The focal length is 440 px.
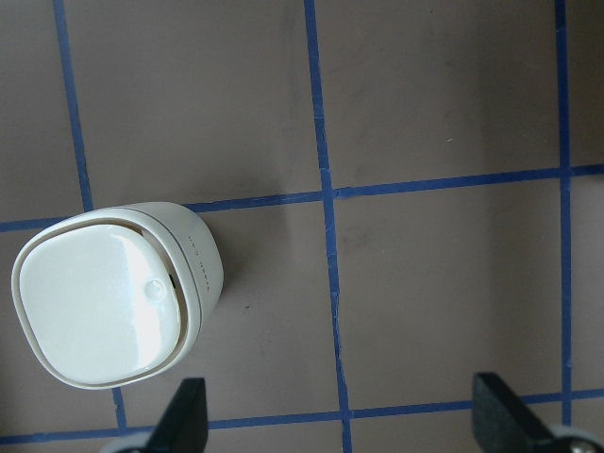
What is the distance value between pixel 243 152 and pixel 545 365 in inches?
15.19

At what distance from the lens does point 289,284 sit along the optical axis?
1.483ft

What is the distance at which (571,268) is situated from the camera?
0.445 m

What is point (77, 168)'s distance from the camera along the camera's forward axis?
1.428 ft

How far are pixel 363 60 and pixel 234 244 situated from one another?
0.222m

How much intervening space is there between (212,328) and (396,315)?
7.63 inches

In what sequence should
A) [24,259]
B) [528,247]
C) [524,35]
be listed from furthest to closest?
[528,247] > [524,35] > [24,259]

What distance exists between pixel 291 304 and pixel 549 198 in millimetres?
282

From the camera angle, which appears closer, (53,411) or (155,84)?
(155,84)

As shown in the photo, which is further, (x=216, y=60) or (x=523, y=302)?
(x=523, y=302)

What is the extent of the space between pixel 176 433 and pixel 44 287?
0.255 m

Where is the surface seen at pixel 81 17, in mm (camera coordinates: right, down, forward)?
(-217, -198, 416)

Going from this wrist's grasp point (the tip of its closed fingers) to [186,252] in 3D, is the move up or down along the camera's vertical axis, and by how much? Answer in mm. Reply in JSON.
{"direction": "up", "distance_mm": 38}

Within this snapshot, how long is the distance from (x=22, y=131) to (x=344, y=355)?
398 mm

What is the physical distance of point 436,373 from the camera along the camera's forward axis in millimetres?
464

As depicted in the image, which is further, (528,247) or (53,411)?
(53,411)

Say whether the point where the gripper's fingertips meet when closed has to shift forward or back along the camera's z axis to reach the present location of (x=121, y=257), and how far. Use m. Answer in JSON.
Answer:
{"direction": "forward", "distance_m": 0.149}

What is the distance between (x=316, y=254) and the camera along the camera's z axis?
1.466 ft

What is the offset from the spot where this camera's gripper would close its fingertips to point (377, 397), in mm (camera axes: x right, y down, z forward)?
(64, 127, 309)

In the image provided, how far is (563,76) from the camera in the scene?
0.418 m

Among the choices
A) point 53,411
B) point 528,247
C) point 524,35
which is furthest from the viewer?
point 53,411

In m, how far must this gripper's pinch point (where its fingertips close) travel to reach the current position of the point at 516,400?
0.061

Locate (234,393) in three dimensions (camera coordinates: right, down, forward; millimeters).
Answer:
(-79, 183, 470)

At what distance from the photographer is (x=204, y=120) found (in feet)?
1.407

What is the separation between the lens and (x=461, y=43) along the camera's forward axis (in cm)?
41.5

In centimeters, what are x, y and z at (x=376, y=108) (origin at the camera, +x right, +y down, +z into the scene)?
(6.7, -11.3, 42.5)

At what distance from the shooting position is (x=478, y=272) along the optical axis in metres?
0.447
